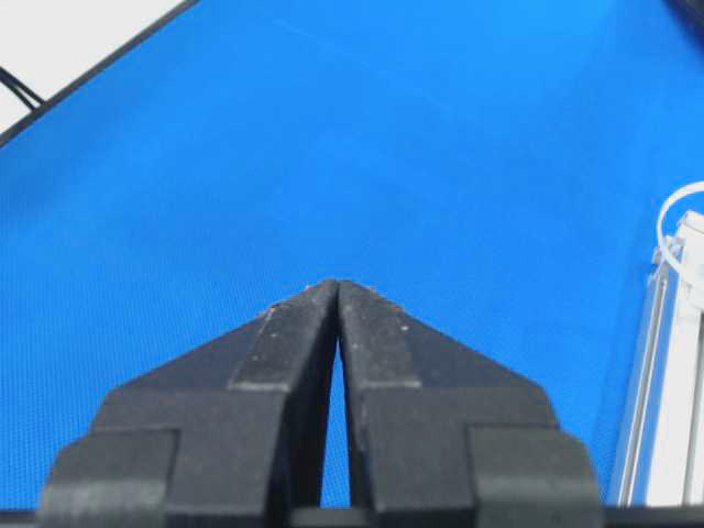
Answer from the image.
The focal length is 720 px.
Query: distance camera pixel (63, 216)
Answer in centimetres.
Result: 27.7
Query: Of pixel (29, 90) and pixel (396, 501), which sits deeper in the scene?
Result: pixel (29, 90)
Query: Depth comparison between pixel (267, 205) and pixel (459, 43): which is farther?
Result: pixel (459, 43)
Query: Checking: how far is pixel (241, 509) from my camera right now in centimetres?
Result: 6.2
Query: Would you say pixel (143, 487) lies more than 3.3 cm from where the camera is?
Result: Yes
